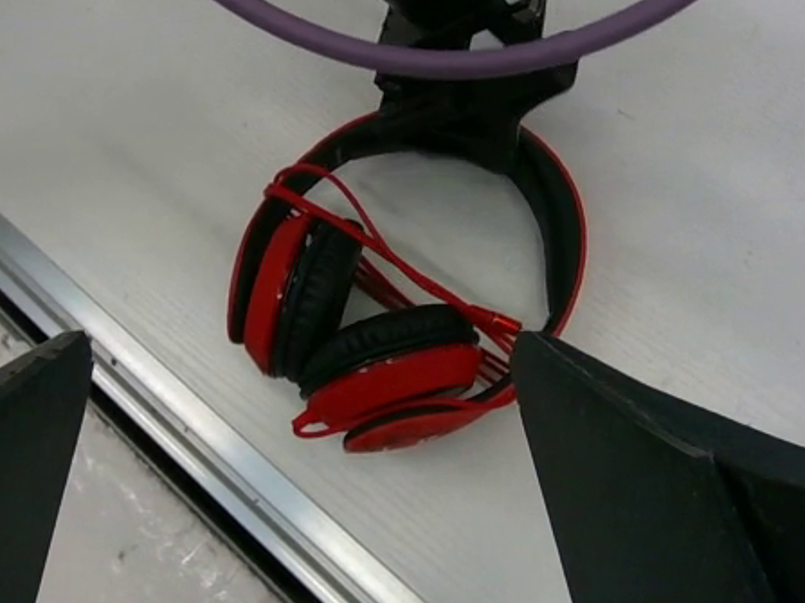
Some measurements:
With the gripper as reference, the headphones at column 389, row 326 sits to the right.
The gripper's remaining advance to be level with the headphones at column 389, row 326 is 9.0 cm.
